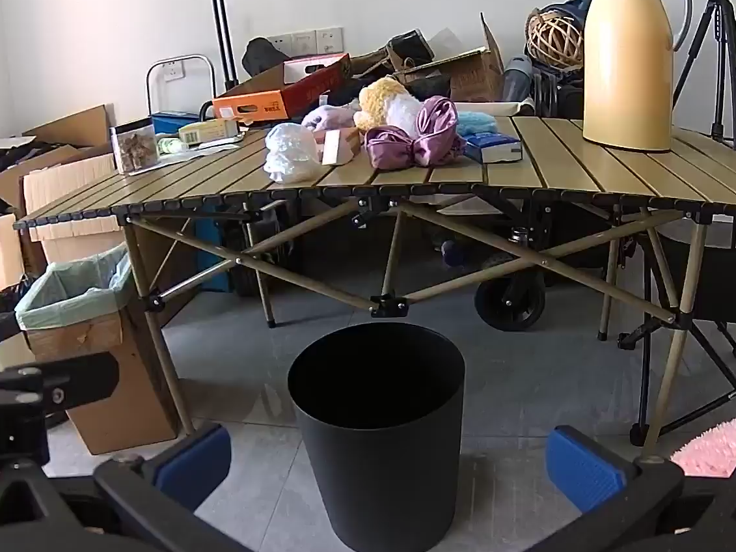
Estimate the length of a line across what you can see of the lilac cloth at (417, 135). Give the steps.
Real size ~ 10.1 cm
Edges: (366, 148), (455, 126)
Size in pixels = sqrt((455 - 366)**2 + (148 - 126)**2) = 92 px
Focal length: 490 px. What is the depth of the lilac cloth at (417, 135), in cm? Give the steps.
Distance from the camera = focal length * real size / size in pixels = 490 * 10.1 / 92 = 53.8 cm
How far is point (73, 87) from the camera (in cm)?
151.6
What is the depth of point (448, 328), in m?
1.16
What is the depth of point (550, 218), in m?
1.00
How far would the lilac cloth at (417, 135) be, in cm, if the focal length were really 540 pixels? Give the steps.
Distance from the camera = focal length * real size / size in pixels = 540 * 10.1 / 92 = 59.3 cm
